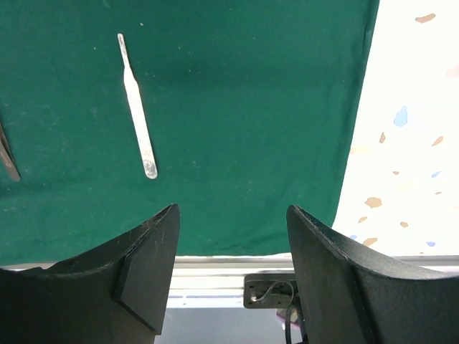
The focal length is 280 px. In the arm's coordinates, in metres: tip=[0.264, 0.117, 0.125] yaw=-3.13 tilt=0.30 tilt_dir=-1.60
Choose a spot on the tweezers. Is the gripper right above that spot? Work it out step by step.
Tweezers: at (5, 153)
Where the gripper would land: (232, 126)
Gap right in the image ≈ -0.203 m
Gap up in the image ≈ -0.023 m
Image right, in the arm's axes = (cos(yaw), sin(yaw)) = (cos(-3.13), sin(-3.13)) = (-1.000, -0.012)
Image up, in the arm's axes = (-sin(yaw), cos(yaw)) = (0.012, -1.000)
Move = gap right × image right + gap up × image up = -0.203 × (-1.000, -0.012) + (-0.023) × (0.012, -1.000) = (0.203, 0.025) m
Goal = tip + move = (0.264, 0.117) + (0.203, 0.025) = (0.467, 0.142) m
Distance to move = √(0.203² + 0.025²) = 0.205 m
Lined up (within 0.02 m)? 0.205 ≥ 0.02, so no
